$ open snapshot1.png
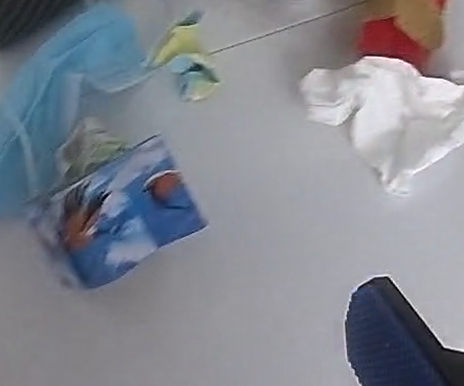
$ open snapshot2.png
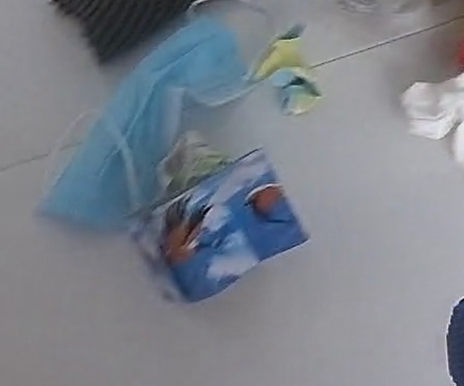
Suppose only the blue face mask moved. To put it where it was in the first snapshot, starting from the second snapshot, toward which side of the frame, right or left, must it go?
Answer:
left
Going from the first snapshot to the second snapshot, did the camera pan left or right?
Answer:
left
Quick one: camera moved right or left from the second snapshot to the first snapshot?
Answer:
right
